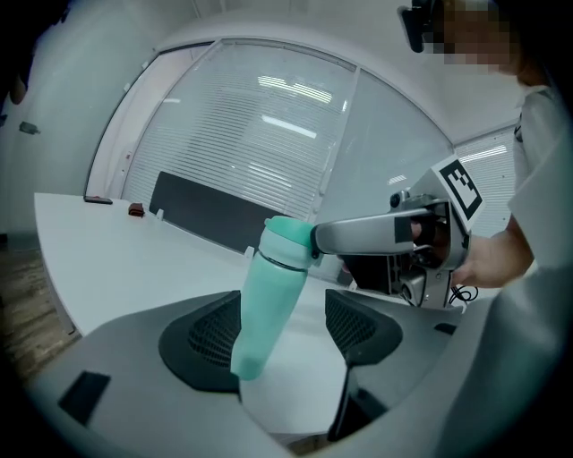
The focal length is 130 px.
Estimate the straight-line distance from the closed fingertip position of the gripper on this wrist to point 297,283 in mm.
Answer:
19

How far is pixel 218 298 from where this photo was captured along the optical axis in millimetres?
69

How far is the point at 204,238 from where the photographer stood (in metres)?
0.624

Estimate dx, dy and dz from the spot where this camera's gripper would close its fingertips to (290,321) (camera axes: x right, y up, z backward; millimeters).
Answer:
(4, -185, -185)

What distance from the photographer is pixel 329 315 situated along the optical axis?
0.083m

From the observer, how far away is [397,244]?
0.075 metres

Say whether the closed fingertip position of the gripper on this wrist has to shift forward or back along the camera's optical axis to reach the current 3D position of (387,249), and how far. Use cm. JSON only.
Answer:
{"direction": "back", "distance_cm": 3.2}

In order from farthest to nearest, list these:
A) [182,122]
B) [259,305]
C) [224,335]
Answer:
[182,122]
[259,305]
[224,335]

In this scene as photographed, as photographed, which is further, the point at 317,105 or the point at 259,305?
the point at 317,105

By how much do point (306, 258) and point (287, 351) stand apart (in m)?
0.221

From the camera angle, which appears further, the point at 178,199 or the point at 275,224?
the point at 178,199

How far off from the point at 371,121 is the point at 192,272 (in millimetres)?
1228

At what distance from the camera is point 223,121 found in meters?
0.616

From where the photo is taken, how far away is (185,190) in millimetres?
593

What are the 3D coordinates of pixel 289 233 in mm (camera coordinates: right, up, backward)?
(3, -6, -121)

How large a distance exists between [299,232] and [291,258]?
2.5cm

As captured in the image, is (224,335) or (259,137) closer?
(224,335)

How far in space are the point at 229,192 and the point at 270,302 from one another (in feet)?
2.068

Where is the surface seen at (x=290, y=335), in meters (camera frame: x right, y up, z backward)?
(0.010, -0.238, -0.245)

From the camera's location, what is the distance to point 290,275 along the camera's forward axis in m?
0.123

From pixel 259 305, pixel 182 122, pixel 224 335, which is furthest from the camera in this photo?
pixel 182 122

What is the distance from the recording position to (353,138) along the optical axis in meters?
0.671

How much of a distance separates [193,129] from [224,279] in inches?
33.29

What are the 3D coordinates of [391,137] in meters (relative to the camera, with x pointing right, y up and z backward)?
(0.729, 0.613, -0.688)

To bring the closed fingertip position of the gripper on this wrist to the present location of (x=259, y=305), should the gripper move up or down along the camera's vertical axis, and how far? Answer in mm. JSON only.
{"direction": "down", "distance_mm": 28}

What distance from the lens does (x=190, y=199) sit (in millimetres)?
600

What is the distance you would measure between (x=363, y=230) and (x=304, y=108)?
0.898m
